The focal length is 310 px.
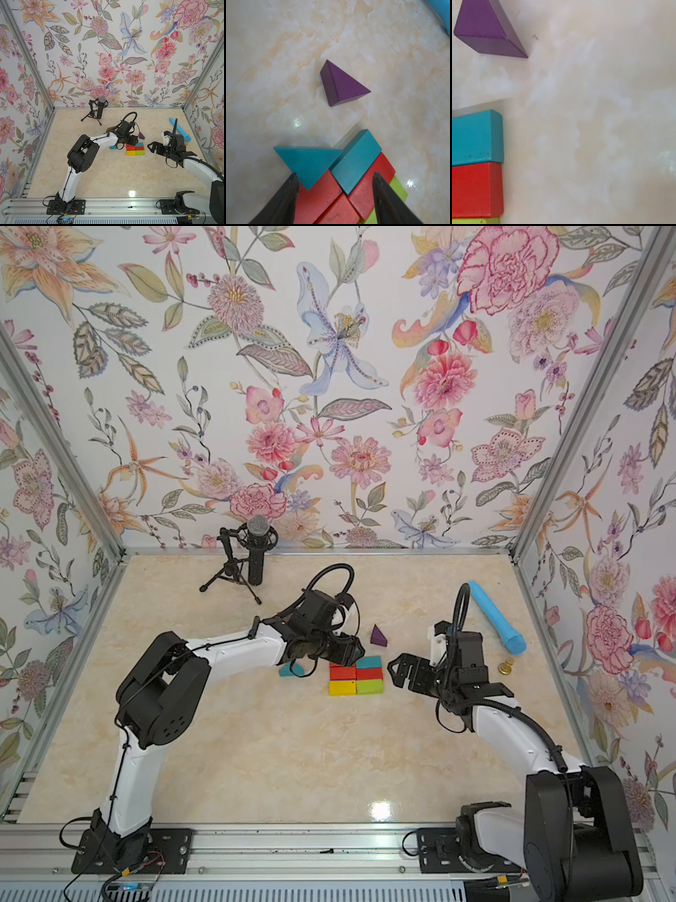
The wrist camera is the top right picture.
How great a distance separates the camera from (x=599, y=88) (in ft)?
0.592

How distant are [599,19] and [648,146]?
0.074 meters

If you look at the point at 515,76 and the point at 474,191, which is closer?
the point at 474,191

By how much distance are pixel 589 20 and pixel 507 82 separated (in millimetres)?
61

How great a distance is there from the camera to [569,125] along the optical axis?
18.1 cm

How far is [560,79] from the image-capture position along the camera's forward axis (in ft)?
0.620

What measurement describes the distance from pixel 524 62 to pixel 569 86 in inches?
1.41

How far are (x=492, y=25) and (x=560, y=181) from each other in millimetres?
93

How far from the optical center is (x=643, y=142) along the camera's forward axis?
0.546 ft

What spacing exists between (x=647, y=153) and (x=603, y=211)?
0.116 ft

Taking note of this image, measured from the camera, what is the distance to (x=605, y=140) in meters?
0.172

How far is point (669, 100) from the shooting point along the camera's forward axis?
0.549 feet

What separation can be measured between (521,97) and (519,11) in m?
0.056

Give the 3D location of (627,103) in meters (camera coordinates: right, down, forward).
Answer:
(0.031, -0.004, 0.174)

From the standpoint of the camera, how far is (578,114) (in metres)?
0.181

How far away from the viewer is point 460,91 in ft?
0.699

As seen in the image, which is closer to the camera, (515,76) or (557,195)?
(557,195)

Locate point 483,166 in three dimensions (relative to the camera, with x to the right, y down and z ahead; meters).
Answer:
(-0.049, 0.031, 0.176)

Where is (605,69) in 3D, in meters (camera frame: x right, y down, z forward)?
(0.021, -0.022, 0.181)

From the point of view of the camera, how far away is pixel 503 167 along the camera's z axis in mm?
189
